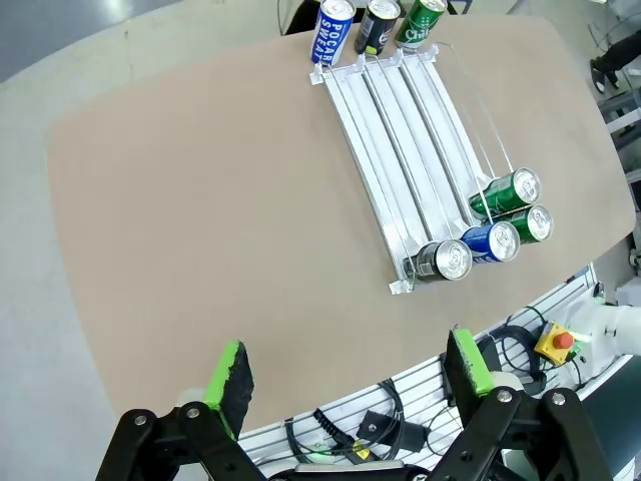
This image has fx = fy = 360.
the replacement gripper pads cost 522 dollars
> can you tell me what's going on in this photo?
a robot gripper is over a tan table that has a white sloped rack with some cans lying in it and a few more cans standing at its far end.
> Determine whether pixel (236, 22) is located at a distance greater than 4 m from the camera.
no
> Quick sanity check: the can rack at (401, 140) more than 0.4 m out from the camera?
yes
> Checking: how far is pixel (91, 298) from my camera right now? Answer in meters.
0.479
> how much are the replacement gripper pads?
522 dollars
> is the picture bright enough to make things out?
yes, it's brightly lit and most things are easy to make out.
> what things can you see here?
a tan table, a white wire rack, several drink cans, black and green gripper fingers, a yellow box with a red button, and some black cables.
